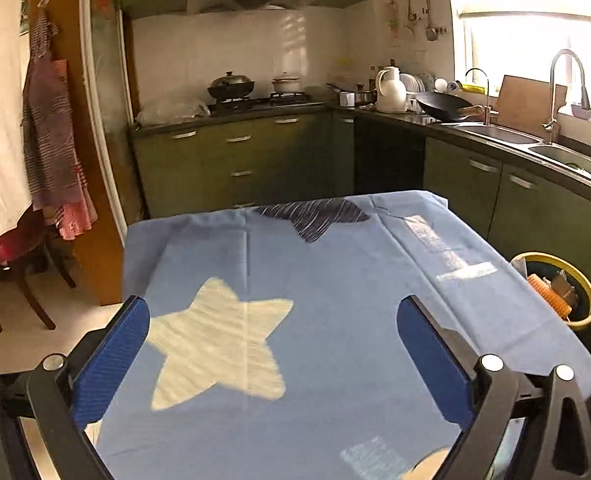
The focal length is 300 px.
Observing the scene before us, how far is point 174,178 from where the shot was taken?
1.711m

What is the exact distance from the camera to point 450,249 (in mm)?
480

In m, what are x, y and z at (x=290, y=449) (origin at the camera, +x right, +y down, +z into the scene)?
(0.000, 0.189, 0.225)

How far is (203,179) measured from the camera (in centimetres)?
177.9

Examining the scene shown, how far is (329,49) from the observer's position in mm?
2118

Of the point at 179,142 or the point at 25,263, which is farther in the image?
the point at 179,142

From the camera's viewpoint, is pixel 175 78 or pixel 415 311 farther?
pixel 175 78

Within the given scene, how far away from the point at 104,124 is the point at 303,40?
1699 millimetres

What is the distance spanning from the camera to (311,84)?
7.233 feet

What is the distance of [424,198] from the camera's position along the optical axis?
2.050 ft

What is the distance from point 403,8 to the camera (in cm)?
151.2

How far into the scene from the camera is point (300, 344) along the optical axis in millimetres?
338

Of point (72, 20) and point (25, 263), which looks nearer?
point (72, 20)

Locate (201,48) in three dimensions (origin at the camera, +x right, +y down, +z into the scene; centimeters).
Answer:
(-67.2, -138.9, 180.8)

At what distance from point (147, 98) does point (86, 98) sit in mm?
1114

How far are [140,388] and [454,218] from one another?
2.000ft

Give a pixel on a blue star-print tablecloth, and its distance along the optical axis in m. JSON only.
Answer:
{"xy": [324, 287], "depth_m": 0.423}

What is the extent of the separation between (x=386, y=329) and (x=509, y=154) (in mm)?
812
